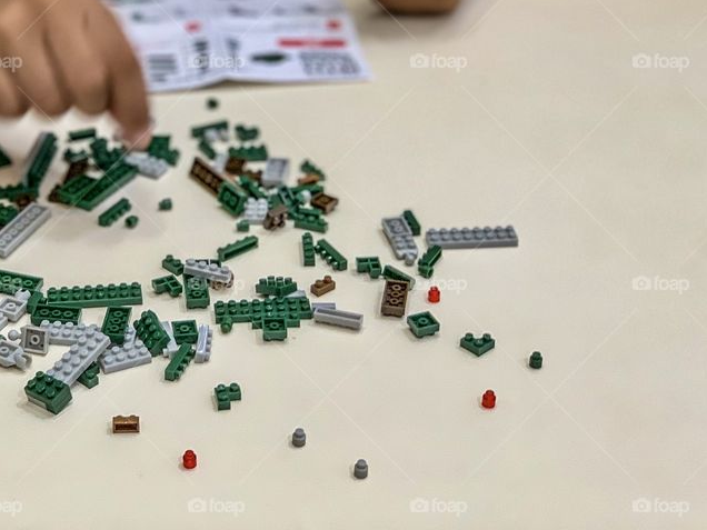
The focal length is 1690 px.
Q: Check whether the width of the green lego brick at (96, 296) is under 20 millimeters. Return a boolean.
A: True
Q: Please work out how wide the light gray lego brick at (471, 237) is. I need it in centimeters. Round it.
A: 1 centimeter wide.
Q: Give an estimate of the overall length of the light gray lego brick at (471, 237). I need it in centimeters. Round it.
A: Around 4 centimeters, longest side.
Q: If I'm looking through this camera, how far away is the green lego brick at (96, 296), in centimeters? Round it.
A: Approximately 70 centimeters.
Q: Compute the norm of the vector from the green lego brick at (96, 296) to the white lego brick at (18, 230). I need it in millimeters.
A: approx 61 millimeters
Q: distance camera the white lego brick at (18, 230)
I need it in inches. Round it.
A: Looks like 29 inches.
